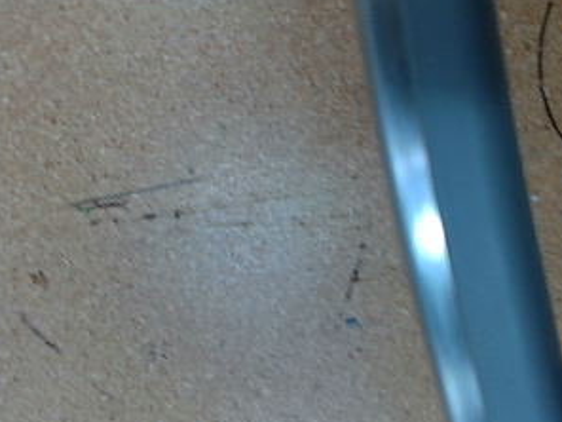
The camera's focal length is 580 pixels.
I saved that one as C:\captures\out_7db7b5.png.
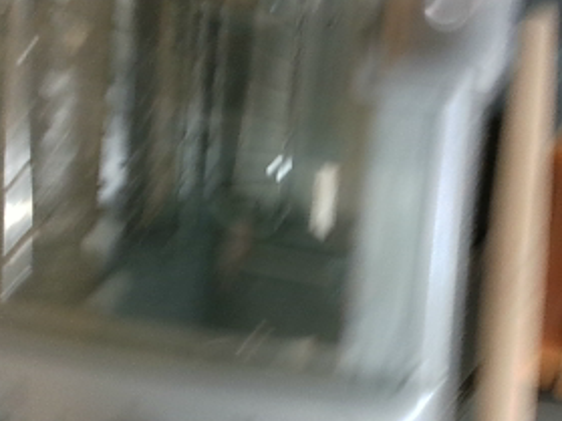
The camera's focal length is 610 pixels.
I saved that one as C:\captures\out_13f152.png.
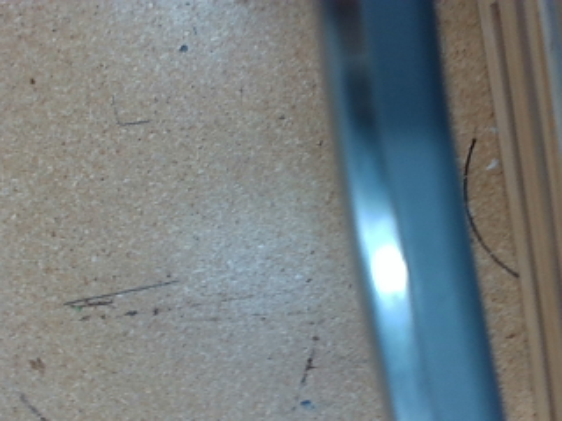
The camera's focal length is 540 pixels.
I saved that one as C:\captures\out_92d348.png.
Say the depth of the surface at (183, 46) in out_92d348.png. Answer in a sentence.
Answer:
Relative to the camera, the surface at (183, 46) in out_92d348.png sits at a depth of 27.1 cm.
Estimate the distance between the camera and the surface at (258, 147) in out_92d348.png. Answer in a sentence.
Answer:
The photo places the surface at (258, 147) in out_92d348.png at a depth of 27.6 cm.
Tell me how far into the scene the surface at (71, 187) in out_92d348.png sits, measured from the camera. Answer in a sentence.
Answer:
Looking through the camera, the surface at (71, 187) in out_92d348.png is about 27.7 cm away.
